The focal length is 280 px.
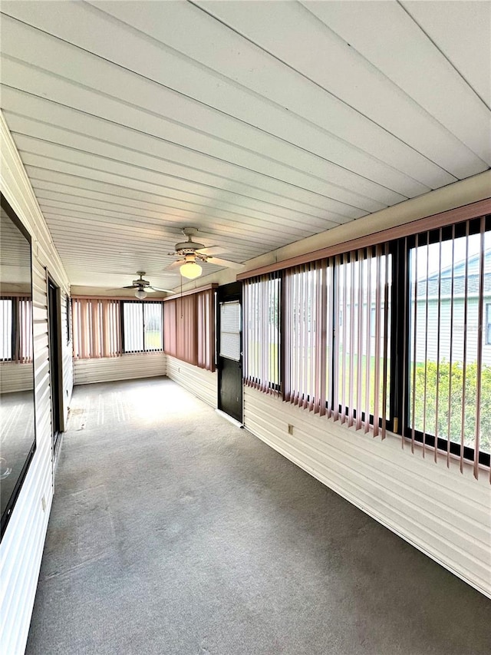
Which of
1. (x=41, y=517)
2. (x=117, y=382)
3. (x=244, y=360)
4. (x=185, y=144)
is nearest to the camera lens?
(x=185, y=144)

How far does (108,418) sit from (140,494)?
2.43 meters

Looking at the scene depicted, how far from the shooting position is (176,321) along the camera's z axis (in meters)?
7.00

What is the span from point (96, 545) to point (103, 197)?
247cm

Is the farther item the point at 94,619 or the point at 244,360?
the point at 244,360

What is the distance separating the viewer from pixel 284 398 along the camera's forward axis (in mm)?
3270

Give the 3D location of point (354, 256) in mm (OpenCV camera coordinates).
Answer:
(925, -601, 2396)

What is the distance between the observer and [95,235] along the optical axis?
2.84 metres

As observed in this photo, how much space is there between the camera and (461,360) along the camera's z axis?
5.68 ft

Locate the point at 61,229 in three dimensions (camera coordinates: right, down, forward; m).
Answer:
(-1.75, -0.93, 2.69)

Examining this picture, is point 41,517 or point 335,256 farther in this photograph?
point 335,256

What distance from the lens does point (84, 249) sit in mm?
3418

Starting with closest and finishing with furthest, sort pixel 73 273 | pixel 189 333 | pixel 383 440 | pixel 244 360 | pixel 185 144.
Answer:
pixel 185 144 < pixel 383 440 < pixel 244 360 < pixel 73 273 < pixel 189 333

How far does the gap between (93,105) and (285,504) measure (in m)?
2.97

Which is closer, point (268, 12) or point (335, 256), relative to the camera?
point (268, 12)

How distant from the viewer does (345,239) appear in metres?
2.61

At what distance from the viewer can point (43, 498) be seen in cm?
200

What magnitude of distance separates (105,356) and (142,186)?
649 cm

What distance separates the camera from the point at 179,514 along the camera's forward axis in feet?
7.68

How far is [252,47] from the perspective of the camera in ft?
2.97

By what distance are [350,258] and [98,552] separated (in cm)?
293

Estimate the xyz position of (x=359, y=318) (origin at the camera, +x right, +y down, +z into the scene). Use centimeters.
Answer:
(95, -8, 234)

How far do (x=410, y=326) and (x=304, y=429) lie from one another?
1.65m
